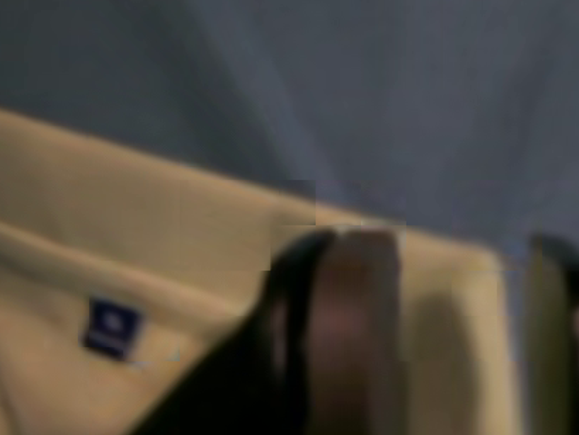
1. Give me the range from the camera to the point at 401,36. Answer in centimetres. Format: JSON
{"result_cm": 19.5}
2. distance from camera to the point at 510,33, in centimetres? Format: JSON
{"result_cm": 17.6}
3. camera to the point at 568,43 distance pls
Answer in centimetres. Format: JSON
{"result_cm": 16.6}
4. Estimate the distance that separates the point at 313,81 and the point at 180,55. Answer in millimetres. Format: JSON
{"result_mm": 52}
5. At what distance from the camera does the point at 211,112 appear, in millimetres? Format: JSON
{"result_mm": 227}
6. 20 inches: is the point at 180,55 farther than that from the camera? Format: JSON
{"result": false}
